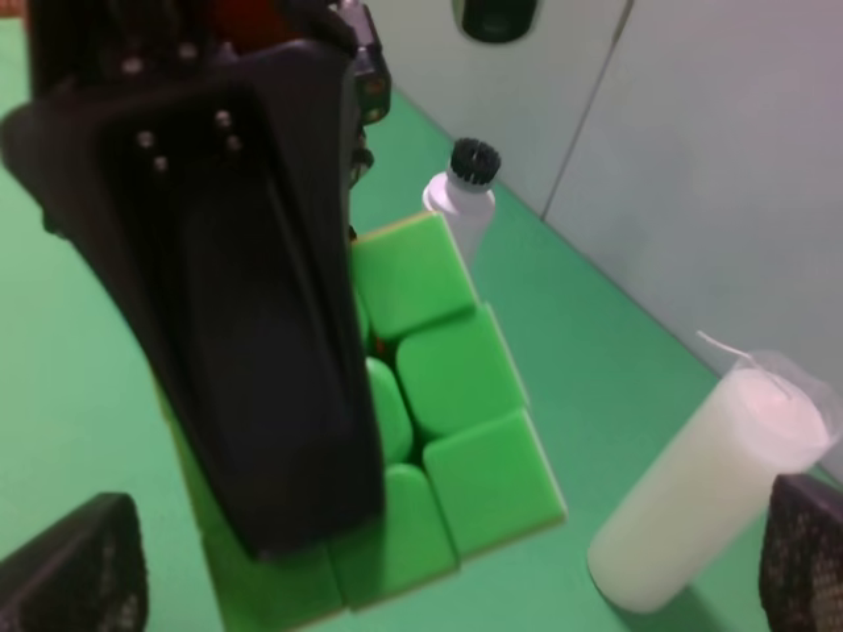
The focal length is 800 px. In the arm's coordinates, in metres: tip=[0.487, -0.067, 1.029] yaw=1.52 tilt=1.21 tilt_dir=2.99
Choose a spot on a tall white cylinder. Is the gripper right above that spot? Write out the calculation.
Tall white cylinder: at (705, 494)
Spot straight below the gripper: (419, 555)
Error right in the image ≈ 0.165 m
Error up in the image ≈ 0.123 m
Image right, in the arm's axes = (cos(yaw), sin(yaw)) = (cos(1.52), sin(1.52)) = (0.051, 0.999)
Image up, in the arm's axes = (-sin(yaw), cos(yaw)) = (-0.999, 0.051)
Move = error right × image right + error up × image up = 0.165 × (0.051, 0.999) + 0.123 × (-0.999, 0.051) = (-0.114, 0.171) m
Goal = tip + move = (0.487, -0.067) + (-0.114, 0.171) = (0.373, 0.104) m
Length of the move = √((-0.114)² + 0.171²) = 0.206 m
Lined up (within 0.02 m)? 0.206 ≥ 0.02, so no
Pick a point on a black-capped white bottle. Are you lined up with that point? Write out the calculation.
Black-capped white bottle: at (461, 198)
Spot straight below the gripper: (419, 555)
Error right in the image ≈ 0.064 m
Error up in the image ≈ 0.284 m
Image right, in the arm's axes = (cos(yaw), sin(yaw)) = (cos(1.52), sin(1.52)) = (0.051, 0.999)
Image up, in the arm's axes = (-sin(yaw), cos(yaw)) = (-0.999, 0.051)
Move = error right × image right + error up × image up = 0.064 × (0.051, 0.999) + 0.284 × (-0.999, 0.051) = (-0.280, 0.078) m
Goal = tip + move = (0.487, -0.067) + (-0.280, 0.078) = (0.207, 0.011) m
Length of the move = √((-0.280)² + 0.078²) = 0.291 m
Lined up (within 0.02 m)? 0.291 ≥ 0.02, so no
